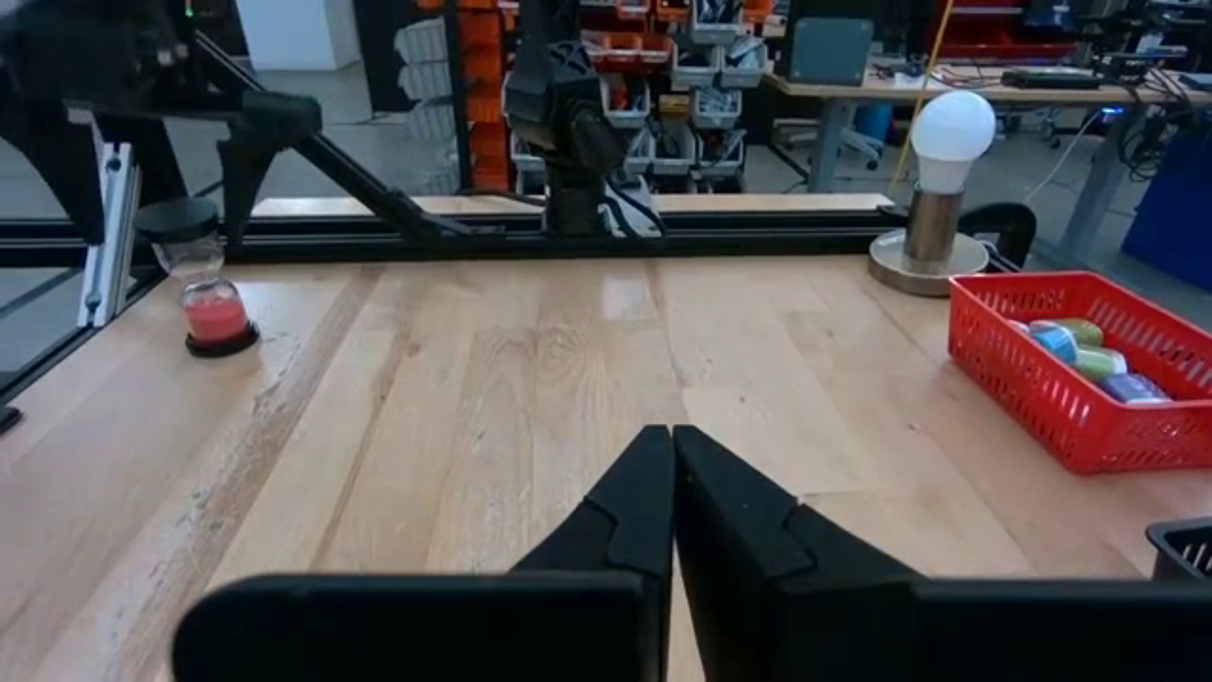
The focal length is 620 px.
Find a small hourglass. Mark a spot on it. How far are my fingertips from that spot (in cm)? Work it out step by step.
Where the fingertips would meet: at (668, 448), depth: about 10.9 cm
Small hourglass: at (175, 224), depth: about 36.3 cm
Forward = object depth - fingertip depth = 36.3 - 10.9 = 25.4 cm
Right of the fingertips: about -27.0 cm
Down from the fingertips: about -9.0 cm
Total distance = sqrt(forward^2 + right^2 + down^2) = sqrt(25.4^2 + (-27.0)^2 + (-9.0)^2) = 38.1 cm
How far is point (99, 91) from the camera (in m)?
0.288
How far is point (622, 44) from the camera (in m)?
2.029
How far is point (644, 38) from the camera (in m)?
2.024
